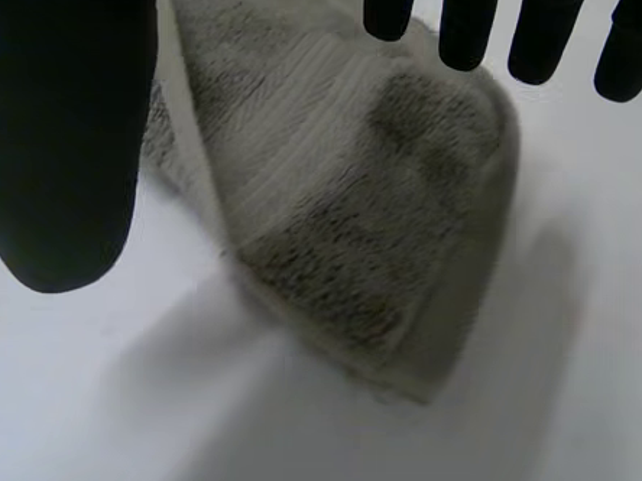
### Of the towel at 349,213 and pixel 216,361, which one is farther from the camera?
The towel at 349,213

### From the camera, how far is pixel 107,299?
165 millimeters

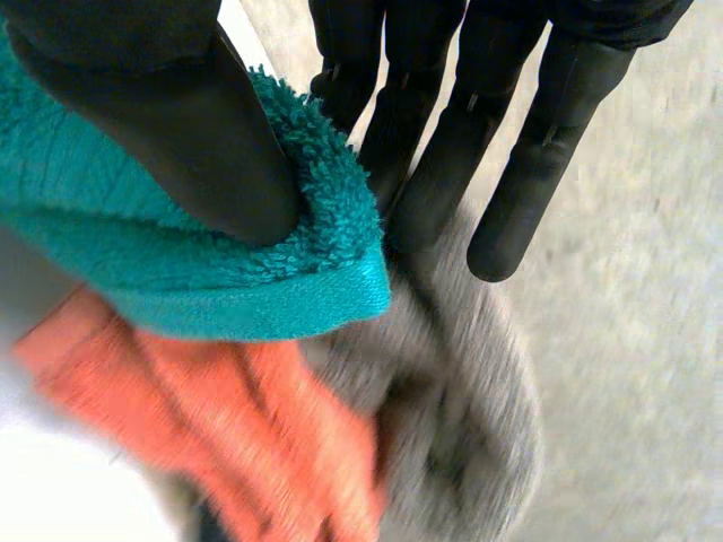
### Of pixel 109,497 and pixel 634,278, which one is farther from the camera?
Pixel 634,278

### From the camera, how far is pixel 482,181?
593 millimeters

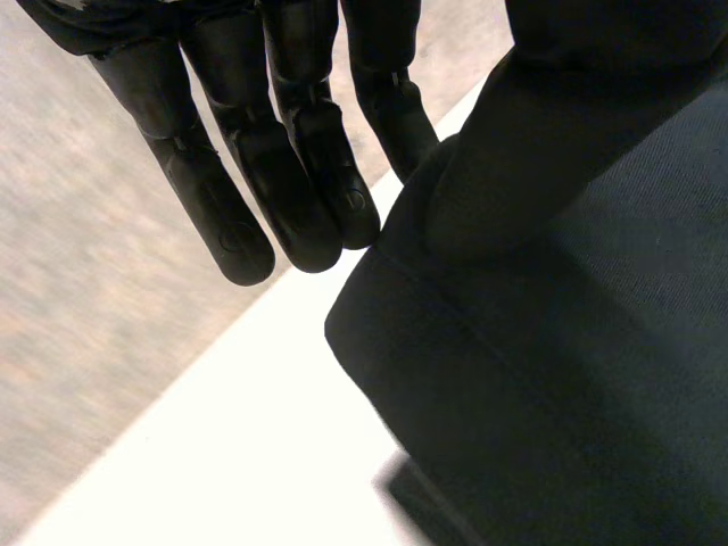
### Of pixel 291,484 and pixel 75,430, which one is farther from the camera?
Pixel 75,430

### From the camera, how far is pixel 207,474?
395 millimeters

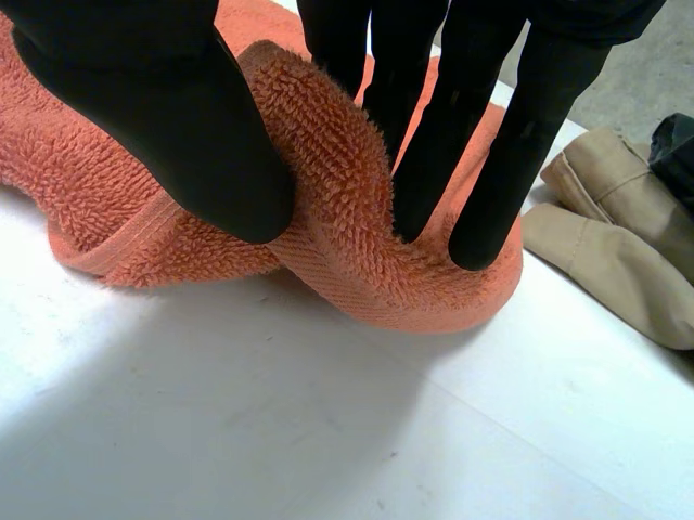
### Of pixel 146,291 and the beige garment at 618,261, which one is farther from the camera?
The beige garment at 618,261

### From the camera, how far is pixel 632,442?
162 millimeters

